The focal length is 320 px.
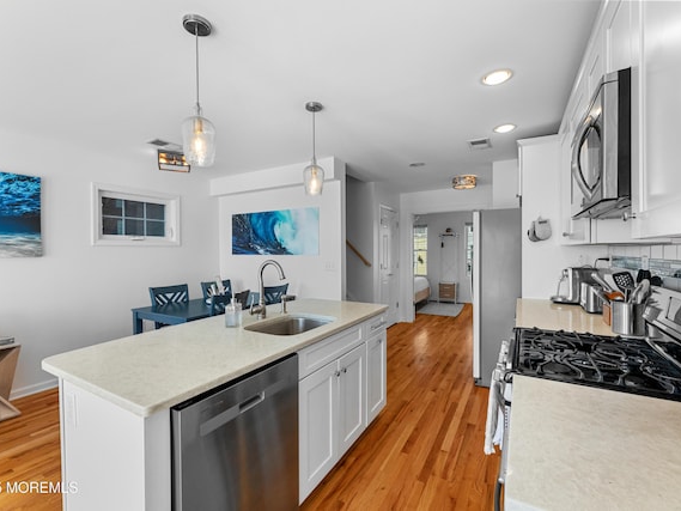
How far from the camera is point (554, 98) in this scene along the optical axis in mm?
2229

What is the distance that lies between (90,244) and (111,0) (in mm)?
2855

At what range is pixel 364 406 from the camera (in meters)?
2.20

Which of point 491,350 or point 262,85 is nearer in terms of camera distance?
point 262,85

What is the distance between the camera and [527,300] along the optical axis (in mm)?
2749

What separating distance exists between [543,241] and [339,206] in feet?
6.85

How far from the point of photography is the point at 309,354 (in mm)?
1620

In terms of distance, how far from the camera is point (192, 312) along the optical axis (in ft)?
10.2

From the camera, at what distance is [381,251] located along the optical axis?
5.26 m

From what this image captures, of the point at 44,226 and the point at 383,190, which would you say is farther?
the point at 383,190

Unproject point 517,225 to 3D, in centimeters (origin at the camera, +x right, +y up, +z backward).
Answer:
(166, 28, -304)

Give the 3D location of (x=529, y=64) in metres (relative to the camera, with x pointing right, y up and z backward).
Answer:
(1.07, 1.08, -1.83)

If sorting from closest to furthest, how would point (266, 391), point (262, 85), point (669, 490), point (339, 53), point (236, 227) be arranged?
point (669, 490)
point (266, 391)
point (339, 53)
point (262, 85)
point (236, 227)

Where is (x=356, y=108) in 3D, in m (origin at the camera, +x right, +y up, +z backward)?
(0.12, 1.10, -2.42)

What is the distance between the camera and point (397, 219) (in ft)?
19.6

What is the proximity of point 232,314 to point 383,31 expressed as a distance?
167cm

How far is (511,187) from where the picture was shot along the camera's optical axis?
379cm

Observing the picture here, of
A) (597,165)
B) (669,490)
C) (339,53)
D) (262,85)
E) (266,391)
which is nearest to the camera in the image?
(669,490)

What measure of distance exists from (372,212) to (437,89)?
294 cm

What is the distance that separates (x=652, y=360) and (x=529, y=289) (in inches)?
70.6

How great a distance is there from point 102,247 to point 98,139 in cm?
115

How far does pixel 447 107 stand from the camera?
2.40m

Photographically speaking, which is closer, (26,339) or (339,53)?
(339,53)
